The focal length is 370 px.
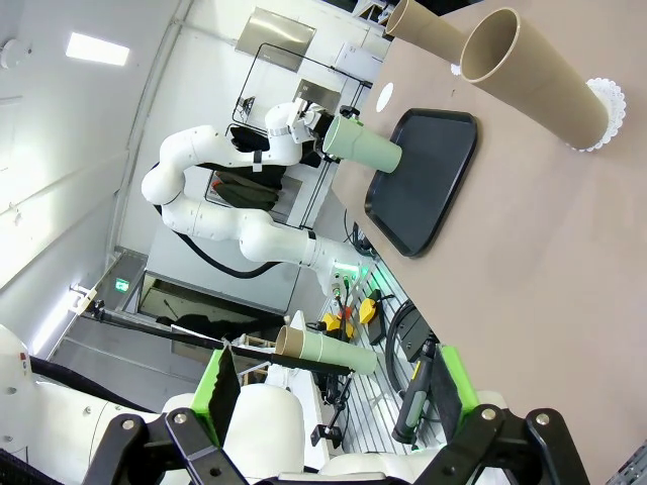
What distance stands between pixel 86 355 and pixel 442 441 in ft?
12.04

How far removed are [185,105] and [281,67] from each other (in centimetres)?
125.0

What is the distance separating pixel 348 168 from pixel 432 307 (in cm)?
70.6

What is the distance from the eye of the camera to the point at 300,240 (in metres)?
1.10

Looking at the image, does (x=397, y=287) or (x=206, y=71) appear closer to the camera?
(x=397, y=287)

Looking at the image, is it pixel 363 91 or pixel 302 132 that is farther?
pixel 363 91

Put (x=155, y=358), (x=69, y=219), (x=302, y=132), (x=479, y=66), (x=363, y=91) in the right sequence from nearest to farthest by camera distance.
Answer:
(x=479, y=66), (x=302, y=132), (x=69, y=219), (x=155, y=358), (x=363, y=91)

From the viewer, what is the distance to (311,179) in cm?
448.7

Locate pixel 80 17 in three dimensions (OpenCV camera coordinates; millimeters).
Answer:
(-1902, -1820, 1943)

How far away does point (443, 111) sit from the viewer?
616 millimetres

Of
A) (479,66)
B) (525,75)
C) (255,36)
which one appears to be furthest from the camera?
(255,36)

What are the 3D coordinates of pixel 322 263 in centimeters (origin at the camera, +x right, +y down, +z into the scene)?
(-0.8, 3.4, 111.4)

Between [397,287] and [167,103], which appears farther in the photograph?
[167,103]

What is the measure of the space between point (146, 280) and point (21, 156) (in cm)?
286.5

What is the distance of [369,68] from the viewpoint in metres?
3.88

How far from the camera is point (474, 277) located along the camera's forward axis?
1.479 ft

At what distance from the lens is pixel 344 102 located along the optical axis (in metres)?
4.17

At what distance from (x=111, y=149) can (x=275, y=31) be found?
2311 millimetres

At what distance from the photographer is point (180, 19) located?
350.2 centimetres

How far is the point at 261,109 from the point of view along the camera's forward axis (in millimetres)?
4091

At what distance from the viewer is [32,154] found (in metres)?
2.07

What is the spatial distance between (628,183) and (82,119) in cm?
362.5

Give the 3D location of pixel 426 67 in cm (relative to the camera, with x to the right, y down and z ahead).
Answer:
(24.0, -44.3, 77.7)
